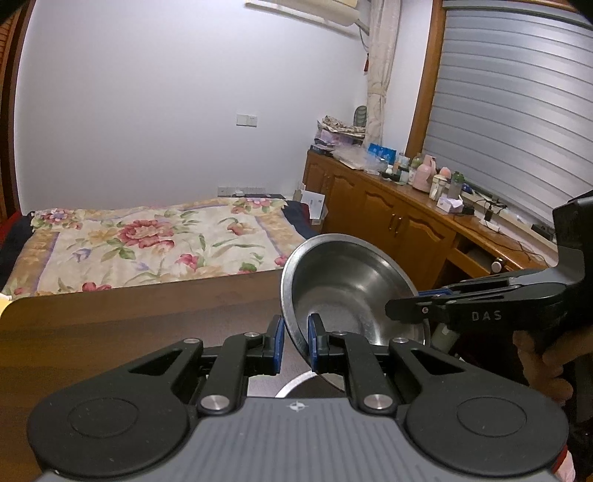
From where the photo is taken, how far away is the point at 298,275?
0.193 metres

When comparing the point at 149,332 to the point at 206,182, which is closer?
the point at 149,332

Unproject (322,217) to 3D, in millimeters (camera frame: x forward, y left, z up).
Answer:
(2193, -188, 317)

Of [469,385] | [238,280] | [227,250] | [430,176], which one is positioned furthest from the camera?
[430,176]

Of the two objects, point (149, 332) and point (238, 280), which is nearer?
point (149, 332)

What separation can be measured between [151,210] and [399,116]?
187.3cm

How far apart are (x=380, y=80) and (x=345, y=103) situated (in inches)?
18.25

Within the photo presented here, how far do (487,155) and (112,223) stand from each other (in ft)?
7.067

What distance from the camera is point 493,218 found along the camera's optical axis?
1.309 m

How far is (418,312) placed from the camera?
19.5 cm

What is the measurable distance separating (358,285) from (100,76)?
217.7 centimetres

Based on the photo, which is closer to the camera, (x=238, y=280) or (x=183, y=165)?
(x=238, y=280)

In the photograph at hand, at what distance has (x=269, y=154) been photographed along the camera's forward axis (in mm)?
2214

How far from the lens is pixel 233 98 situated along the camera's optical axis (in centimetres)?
182.5

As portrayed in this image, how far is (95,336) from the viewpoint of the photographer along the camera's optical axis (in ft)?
0.965

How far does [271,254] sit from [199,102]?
1.428 meters

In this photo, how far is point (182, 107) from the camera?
168.2 centimetres

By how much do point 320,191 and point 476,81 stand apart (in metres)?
1.531

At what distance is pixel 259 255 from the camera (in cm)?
109.2

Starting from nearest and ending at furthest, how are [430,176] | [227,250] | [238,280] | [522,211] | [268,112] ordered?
[238,280]
[227,250]
[522,211]
[430,176]
[268,112]

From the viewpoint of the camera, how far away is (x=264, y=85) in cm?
186.1

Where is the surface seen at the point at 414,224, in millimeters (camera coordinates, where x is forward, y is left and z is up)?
(1415, -632, 174)

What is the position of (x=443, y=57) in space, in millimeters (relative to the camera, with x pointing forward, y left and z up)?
(1427, -1068, 1477)
